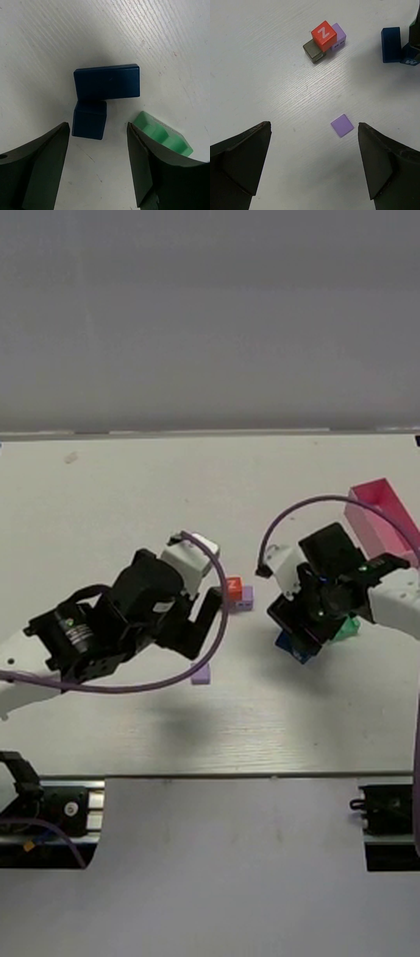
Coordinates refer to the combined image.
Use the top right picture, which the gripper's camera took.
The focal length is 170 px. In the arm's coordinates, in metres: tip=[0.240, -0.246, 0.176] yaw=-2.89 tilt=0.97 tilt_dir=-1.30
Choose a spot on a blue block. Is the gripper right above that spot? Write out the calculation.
Blue block: pixel (391, 44)
Going straight down, the gripper lands at: (320, 123)
Offset right in the picture ≈ 0.124 m
Offset up in the picture ≈ 0.138 m
Picture right, in the arm's axes = (cos(yaw), sin(yaw)) = (cos(-2.89), sin(-2.89)) = (-0.969, -0.249)
Picture up, in the arm's axes = (-sin(yaw), cos(yaw)) = (0.249, -0.969)
Move = offset right * picture right + offset up * picture up = 0.124 * (-0.969, -0.249) + 0.138 * (0.249, -0.969) = (-0.086, -0.165) m
Target = tip + move = (0.240, -0.246) + (-0.086, -0.165) = (0.154, -0.411) m
Distance to move = sqrt((-0.086)^2 + (-0.165)^2) = 0.186 m
Lined up (within 0.02 m)? 0.186 >= 0.02, so no
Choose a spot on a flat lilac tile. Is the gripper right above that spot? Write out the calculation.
Flat lilac tile: pixel (341, 125)
Going straight down, the gripper lands at: (320, 123)
Offset right in the picture ≈ 0.038 m
Offset up in the picture ≈ -0.004 m
Picture right, in the arm's axes = (cos(yaw), sin(yaw)) = (cos(-2.89), sin(-2.89)) = (-0.969, -0.249)
Picture up, in the arm's axes = (-sin(yaw), cos(yaw)) = (0.249, -0.969)
Move = offset right * picture right + offset up * picture up = 0.038 * (-0.969, -0.249) + (-0.004) * (0.249, -0.969) = (-0.038, -0.006) m
Target = tip + move = (0.240, -0.246) + (-0.038, -0.006) = (0.202, -0.252) m
Distance to move = sqrt((-0.038)^2 + (-0.006)^2) = 0.038 m
Lined up (within 0.02 m)? 0.038 >= 0.02, so no
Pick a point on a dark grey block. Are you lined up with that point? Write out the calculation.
Dark grey block: pixel (313, 51)
Going straight down, the gripper lands at: (320, 123)
Offset right in the picture ≈ -0.012 m
Offset up in the picture ≈ 0.122 m
Picture right, in the arm's axes = (cos(yaw), sin(yaw)) = (cos(-2.89), sin(-2.89)) = (-0.969, -0.249)
Picture up, in the arm's axes = (-sin(yaw), cos(yaw)) = (0.249, -0.969)
Move = offset right * picture right + offset up * picture up = -0.012 * (-0.969, -0.249) + 0.122 * (0.249, -0.969) = (0.042, -0.115) m
Target = tip + move = (0.240, -0.246) + (0.042, -0.115) = (0.282, -0.361) m
Distance to move = sqrt(0.042^2 + (-0.115)^2) = 0.122 m
Lined up (within 0.02 m)? 0.122 >= 0.02, so no
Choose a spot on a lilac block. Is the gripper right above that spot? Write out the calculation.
Lilac block: pixel (339, 33)
Going straight down, the gripper lands at: (320, 123)
Offset right in the picture ≈ 0.034 m
Offset up in the picture ≈ 0.153 m
Picture right, in the arm's axes = (cos(yaw), sin(yaw)) = (cos(-2.89), sin(-2.89)) = (-0.969, -0.249)
Picture up, in the arm's axes = (-sin(yaw), cos(yaw)) = (0.249, -0.969)
Move = offset right * picture right + offset up * picture up = 0.034 * (-0.969, -0.249) + 0.153 * (0.249, -0.969) = (0.005, -0.157) m
Target = tip + move = (0.240, -0.246) + (0.005, -0.157) = (0.245, -0.403) m
Distance to move = sqrt(0.005^2 + (-0.157)^2) = 0.157 m
Lined up (within 0.02 m)? 0.157 >= 0.02, so no
